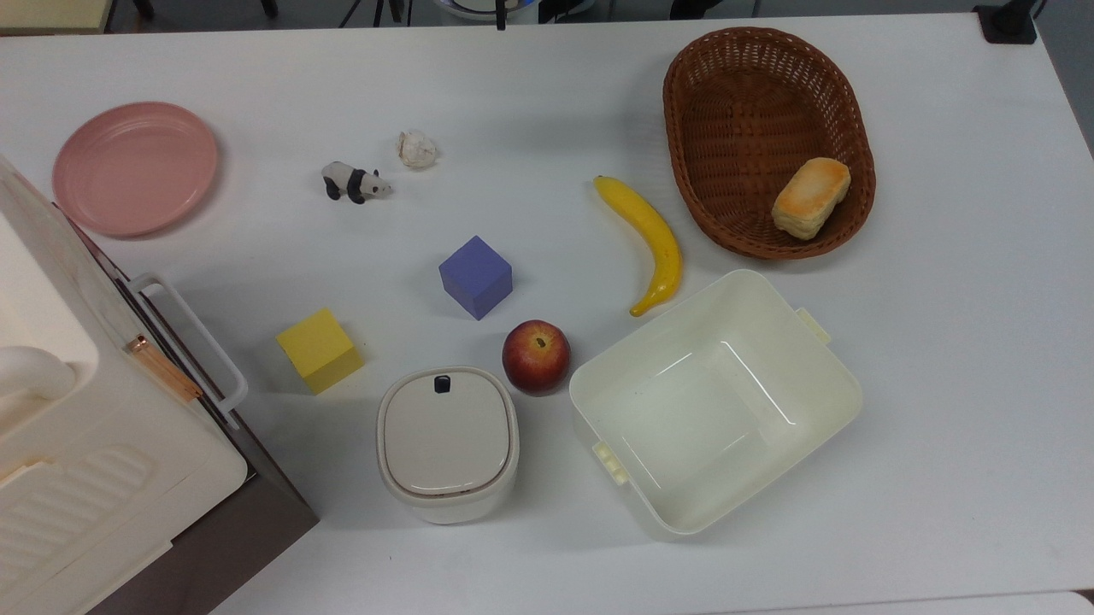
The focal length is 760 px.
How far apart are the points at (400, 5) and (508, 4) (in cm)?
10.0
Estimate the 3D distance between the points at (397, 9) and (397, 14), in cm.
0.5
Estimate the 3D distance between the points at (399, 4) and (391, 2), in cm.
1.8
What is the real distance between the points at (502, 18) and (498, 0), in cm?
2.7
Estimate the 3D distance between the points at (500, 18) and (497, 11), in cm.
0.8
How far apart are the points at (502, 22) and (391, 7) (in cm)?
9.8
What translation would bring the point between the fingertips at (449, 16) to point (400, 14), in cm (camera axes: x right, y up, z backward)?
-4.3, 0.0, 0.5
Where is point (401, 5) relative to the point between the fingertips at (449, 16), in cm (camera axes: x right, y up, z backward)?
-4.2, 0.9, 0.3
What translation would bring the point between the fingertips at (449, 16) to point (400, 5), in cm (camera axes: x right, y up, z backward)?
-4.2, 0.7, 0.8
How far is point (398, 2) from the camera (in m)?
0.669
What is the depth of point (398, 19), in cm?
67.8
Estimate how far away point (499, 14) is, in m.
0.659
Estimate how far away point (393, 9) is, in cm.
66.4
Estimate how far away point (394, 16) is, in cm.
67.3
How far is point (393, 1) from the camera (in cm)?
65.6
